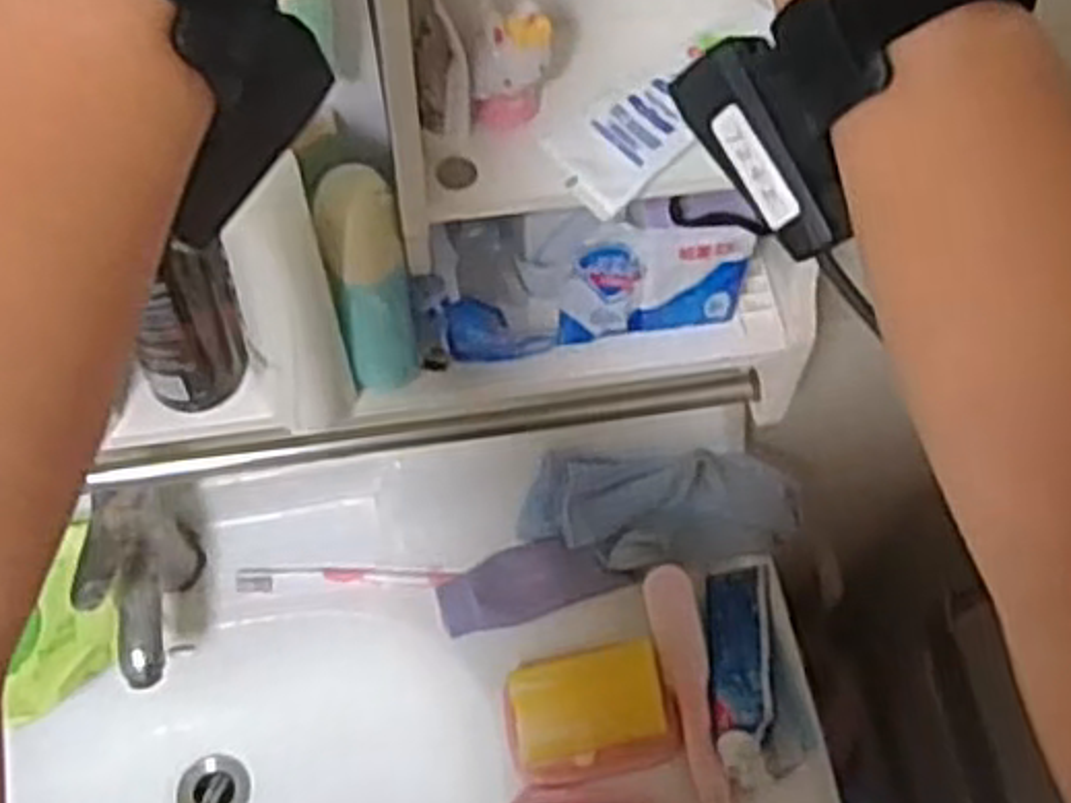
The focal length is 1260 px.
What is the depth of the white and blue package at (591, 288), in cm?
73.4
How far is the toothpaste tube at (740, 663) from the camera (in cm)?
95.5
